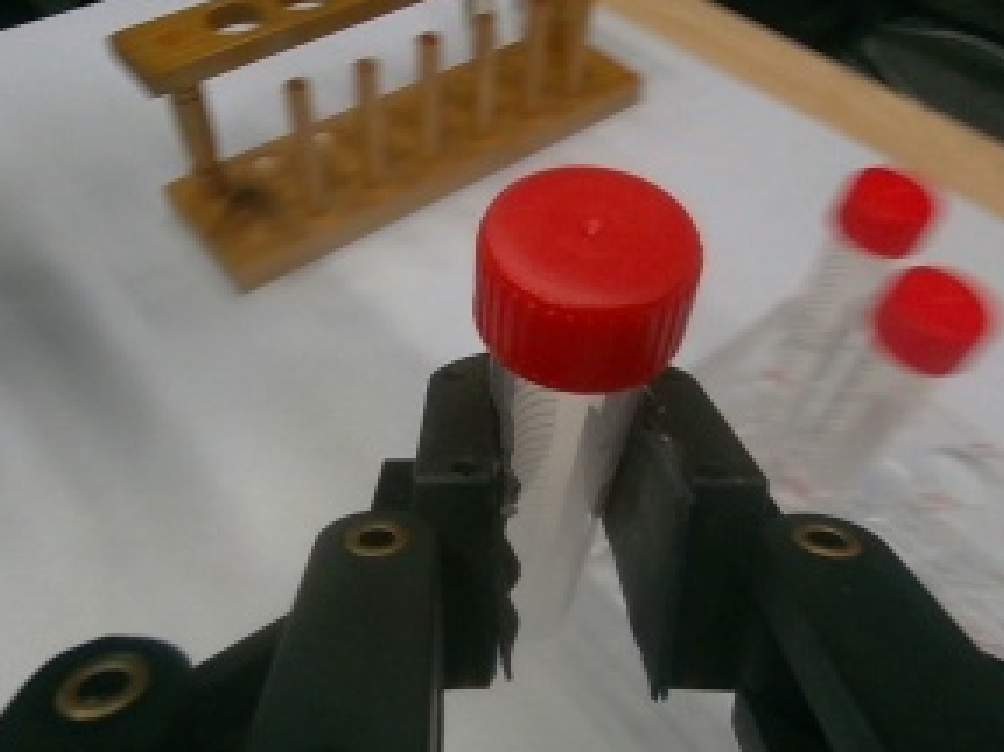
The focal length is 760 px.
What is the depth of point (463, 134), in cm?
36.0
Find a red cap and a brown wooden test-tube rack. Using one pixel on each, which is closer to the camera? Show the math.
Red cap: at (589, 236), depth ≈ 5.8 cm
Brown wooden test-tube rack: at (285, 201), depth ≈ 32.9 cm
Depths: 5.8 < 32.9
Closer to the camera: red cap
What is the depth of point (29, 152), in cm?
36.9
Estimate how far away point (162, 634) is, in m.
0.229
